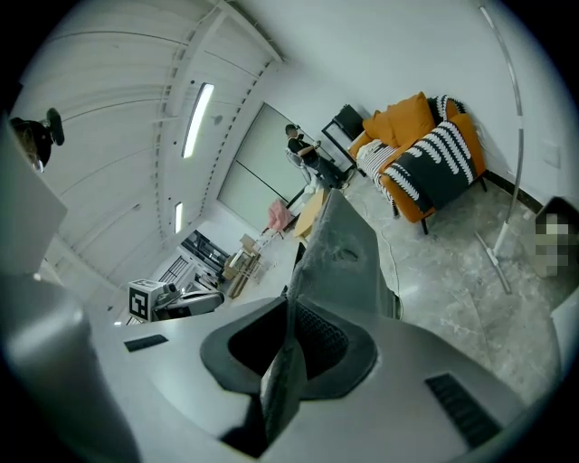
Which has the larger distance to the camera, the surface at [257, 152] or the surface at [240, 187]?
The surface at [240, 187] is further away.
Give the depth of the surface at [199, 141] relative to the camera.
I'd say 2.19 meters.
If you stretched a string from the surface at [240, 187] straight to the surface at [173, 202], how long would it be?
I'd say 1.99 meters.
